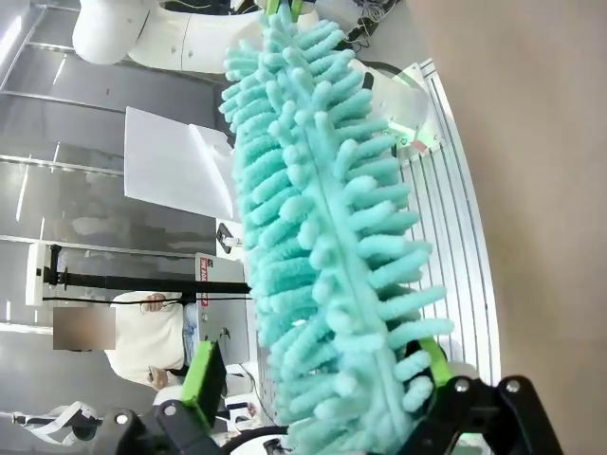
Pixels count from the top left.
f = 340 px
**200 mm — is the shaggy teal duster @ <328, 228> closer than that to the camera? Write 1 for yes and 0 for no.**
1

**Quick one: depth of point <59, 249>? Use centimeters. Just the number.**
37.3

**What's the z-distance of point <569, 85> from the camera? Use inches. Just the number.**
13.7

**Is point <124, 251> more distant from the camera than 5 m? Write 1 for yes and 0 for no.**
0

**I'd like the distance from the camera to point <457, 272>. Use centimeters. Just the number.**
64.1

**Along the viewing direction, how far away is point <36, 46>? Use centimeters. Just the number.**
211.6

